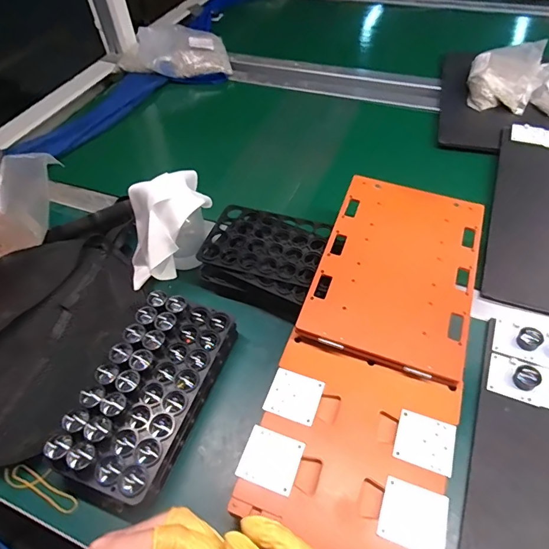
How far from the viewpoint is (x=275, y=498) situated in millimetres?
331

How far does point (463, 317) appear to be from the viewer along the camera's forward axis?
0.406m

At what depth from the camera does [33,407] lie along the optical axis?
0.425 m

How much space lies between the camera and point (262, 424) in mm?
370

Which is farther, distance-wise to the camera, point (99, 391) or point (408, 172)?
point (408, 172)

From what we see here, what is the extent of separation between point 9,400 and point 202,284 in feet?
0.776

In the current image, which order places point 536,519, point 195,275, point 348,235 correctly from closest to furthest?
point 536,519 < point 348,235 < point 195,275

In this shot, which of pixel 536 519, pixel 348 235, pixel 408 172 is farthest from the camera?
pixel 408 172

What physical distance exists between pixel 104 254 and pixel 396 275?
0.362m

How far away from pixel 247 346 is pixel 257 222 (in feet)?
0.516

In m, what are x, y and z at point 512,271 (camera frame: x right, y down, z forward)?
(0.296, -0.004, 0.510)

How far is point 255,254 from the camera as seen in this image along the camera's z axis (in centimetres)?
48.2

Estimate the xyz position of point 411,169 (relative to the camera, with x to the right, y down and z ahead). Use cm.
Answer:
(21.5, -16.5, 64.1)

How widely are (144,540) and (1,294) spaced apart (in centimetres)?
35.5

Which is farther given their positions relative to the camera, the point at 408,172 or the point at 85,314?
the point at 408,172

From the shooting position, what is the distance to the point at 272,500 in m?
0.330

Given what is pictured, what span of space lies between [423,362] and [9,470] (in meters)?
0.399

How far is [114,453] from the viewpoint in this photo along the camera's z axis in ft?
1.166

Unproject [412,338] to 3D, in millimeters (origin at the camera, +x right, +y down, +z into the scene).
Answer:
(135, 62, 398)

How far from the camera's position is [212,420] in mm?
412

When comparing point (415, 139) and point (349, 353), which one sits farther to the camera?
point (415, 139)

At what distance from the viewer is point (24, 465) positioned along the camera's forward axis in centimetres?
38.4

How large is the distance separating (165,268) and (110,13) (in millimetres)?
748
